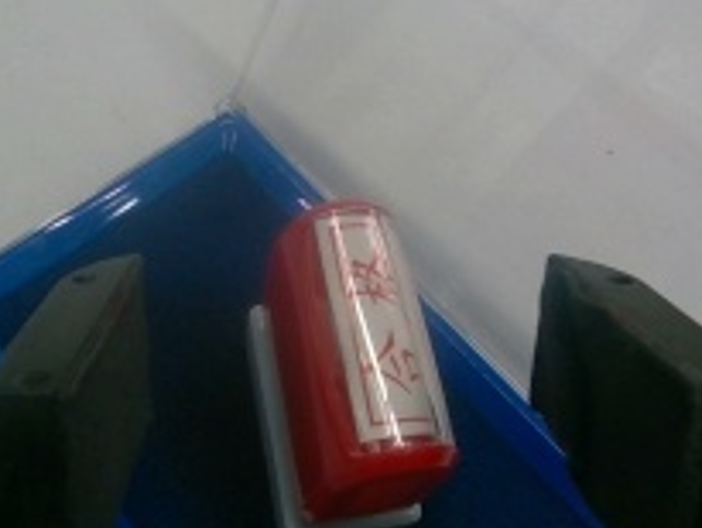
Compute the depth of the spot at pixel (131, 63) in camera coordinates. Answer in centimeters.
around 19.9 centimeters

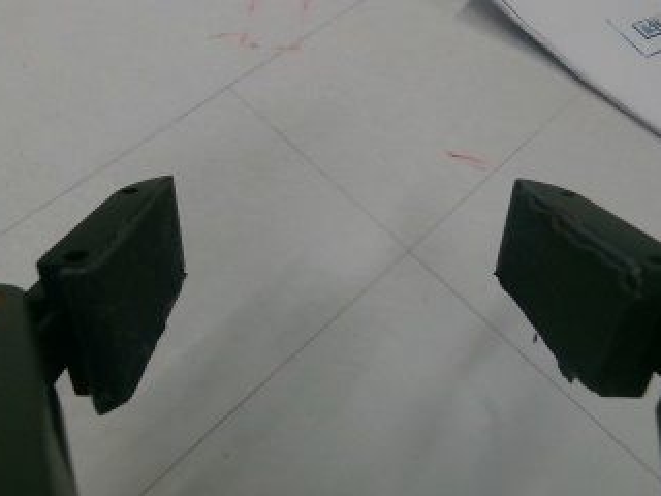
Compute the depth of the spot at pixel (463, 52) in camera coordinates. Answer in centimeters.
around 18.0 centimeters

